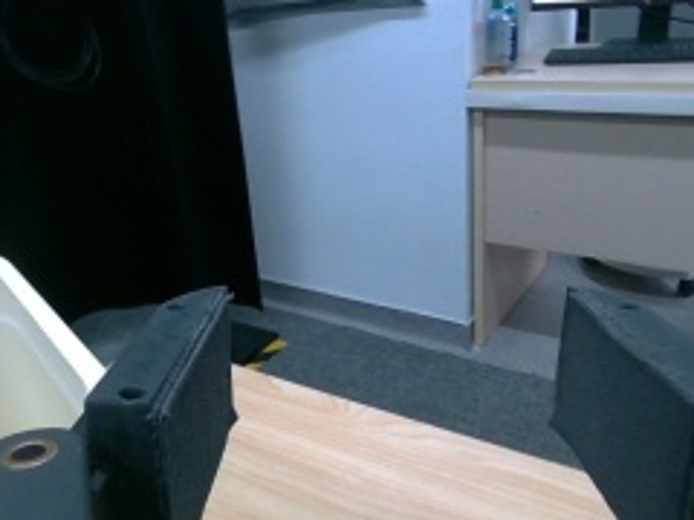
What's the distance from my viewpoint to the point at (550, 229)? Around 151.7 centimetres.
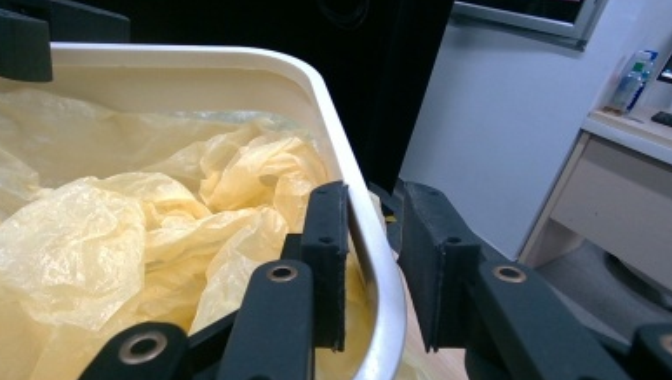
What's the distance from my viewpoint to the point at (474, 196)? Around 164.0 centimetres.
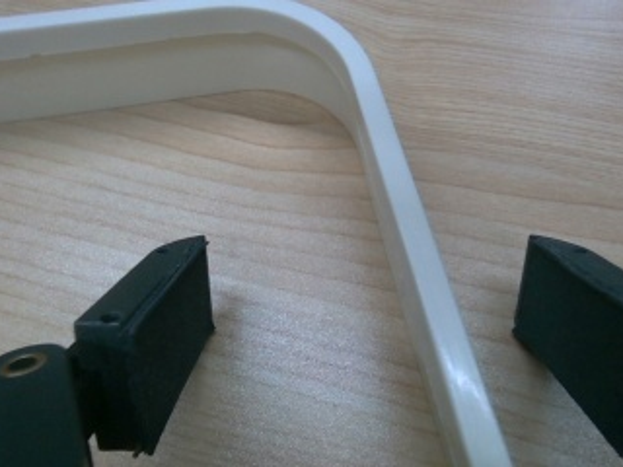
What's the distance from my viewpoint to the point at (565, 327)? Around 7.3 centimetres.
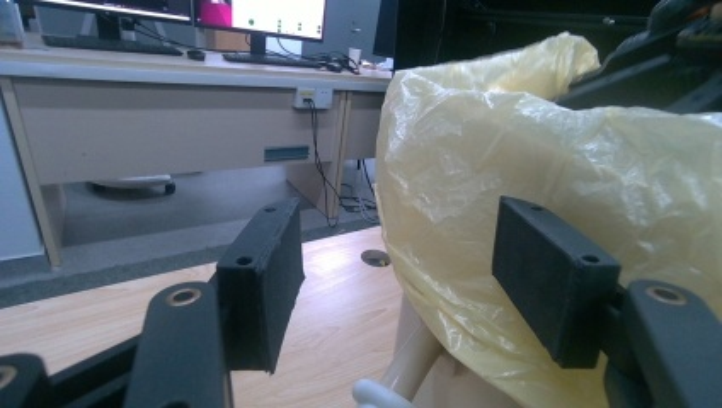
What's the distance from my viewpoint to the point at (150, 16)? Around 146.3 centimetres.
